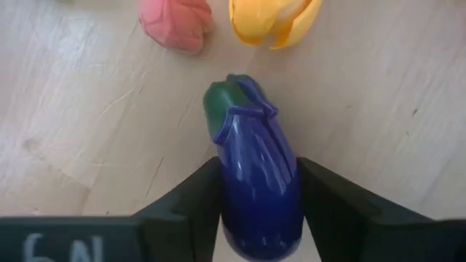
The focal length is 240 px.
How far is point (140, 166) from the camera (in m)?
0.12
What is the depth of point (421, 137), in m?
0.10
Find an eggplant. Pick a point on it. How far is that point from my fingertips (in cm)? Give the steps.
Where the fingertips would meet: at (255, 171), depth ≈ 10.9 cm
Eggplant: at (254, 181), depth ≈ 8.1 cm
Forward = object depth - fingertip depth = 8.1 - 10.9 = -2.8 cm
Right of the fingertips ≈ -0.3 cm
Down from the fingertips ≈ -0.1 cm
Distance = √(forward² + right² + down²) = √((-2.8)² + (-0.3)² + (-0.1)²) = 2.8 cm
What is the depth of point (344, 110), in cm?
10.0
